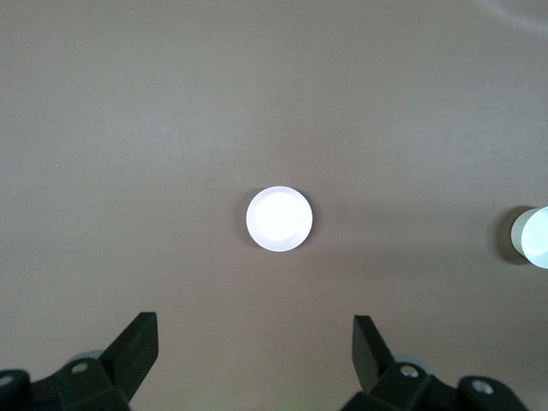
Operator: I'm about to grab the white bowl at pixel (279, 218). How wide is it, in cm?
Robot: 12.4 cm.
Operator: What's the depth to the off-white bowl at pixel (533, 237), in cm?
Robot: 60.5 cm.
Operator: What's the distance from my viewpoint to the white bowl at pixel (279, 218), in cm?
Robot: 64.5 cm.
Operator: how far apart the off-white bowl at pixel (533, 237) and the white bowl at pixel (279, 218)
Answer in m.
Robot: 0.469 m.
